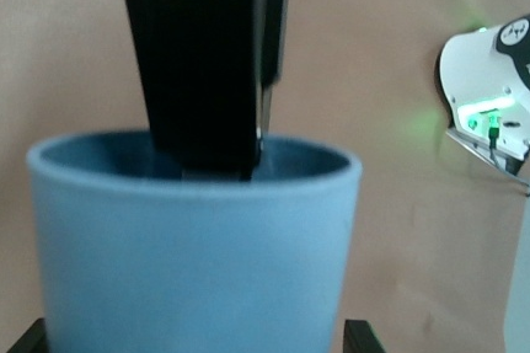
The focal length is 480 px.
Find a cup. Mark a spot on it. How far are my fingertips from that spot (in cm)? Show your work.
Where the fingertips would meet: at (202, 347), depth ≈ 16.4 cm
Cup: at (192, 292), depth ≈ 10.7 cm
Ahead = object depth − fingertip depth = 10.7 − 16.4 = -5.7 cm
Right of the fingertips ≈ 0.1 cm
Down from the fingertips ≈ -3.4 cm
Straight-line distance = √(ahead² + right² + down²) = √((-5.7)² + 0.1² + (-3.4)²) = 6.6 cm
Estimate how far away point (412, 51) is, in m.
0.70
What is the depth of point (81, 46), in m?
0.48
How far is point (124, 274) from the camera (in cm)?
10.6
